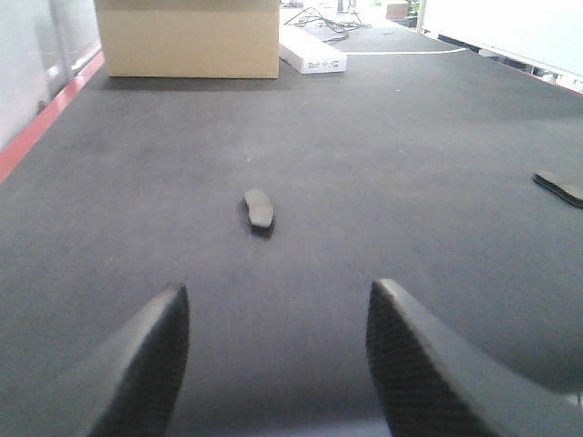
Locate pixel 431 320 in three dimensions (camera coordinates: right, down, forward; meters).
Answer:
(0.032, 0.026, 0.096)

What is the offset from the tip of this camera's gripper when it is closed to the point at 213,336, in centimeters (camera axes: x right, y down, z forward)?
(-6.3, 9.7, 29.4)

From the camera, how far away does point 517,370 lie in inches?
15.64

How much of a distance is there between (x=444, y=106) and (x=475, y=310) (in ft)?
2.307

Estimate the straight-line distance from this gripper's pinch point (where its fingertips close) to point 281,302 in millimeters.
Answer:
340

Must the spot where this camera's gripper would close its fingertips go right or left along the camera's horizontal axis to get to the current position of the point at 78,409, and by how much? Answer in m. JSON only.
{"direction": "left", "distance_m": 0.029}

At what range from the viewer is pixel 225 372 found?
0.385m

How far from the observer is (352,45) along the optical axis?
1719 millimetres

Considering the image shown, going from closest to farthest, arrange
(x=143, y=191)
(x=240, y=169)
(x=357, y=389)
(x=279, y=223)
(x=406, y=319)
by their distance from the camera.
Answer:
(x=406, y=319)
(x=357, y=389)
(x=279, y=223)
(x=143, y=191)
(x=240, y=169)

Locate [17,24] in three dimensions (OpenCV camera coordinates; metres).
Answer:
(-0.522, -0.346, 0.895)

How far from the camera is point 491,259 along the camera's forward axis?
0.524m

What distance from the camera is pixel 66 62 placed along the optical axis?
1210 millimetres

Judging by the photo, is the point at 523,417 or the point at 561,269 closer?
the point at 523,417

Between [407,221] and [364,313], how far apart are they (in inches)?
7.39

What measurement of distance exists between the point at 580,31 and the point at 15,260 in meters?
1.385

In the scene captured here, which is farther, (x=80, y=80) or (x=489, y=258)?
(x=80, y=80)

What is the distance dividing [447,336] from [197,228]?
19.35 inches

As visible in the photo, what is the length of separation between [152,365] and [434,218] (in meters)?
0.560

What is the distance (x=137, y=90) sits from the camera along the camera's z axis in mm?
1092

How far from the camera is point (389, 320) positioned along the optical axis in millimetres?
102

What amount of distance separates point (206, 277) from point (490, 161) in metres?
0.538

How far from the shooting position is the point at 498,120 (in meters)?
0.959

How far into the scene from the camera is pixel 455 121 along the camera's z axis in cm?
94.6

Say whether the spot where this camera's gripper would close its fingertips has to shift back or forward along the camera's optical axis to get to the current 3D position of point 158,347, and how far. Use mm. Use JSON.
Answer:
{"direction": "back", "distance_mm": 31}

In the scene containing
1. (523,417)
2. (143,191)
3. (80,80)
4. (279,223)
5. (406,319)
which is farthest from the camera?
(80,80)

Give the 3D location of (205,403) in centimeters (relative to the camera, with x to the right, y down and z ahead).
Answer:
(-6.1, 16.6, 36.5)

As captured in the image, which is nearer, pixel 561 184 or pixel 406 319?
pixel 406 319
